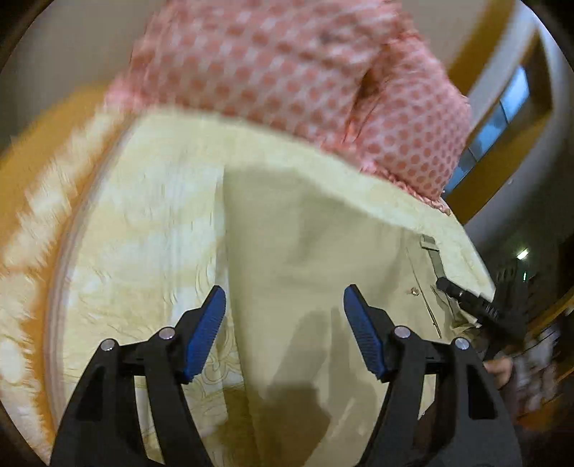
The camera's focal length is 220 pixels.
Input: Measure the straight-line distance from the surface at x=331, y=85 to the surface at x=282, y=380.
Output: about 445 millimetres
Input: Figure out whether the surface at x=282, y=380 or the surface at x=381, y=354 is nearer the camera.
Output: the surface at x=381, y=354
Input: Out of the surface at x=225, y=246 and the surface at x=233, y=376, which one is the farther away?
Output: the surface at x=225, y=246
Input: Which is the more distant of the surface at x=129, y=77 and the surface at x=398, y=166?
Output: the surface at x=398, y=166
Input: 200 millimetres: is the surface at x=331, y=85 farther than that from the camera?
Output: yes
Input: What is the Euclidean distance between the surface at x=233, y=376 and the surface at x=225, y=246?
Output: about 99 millimetres
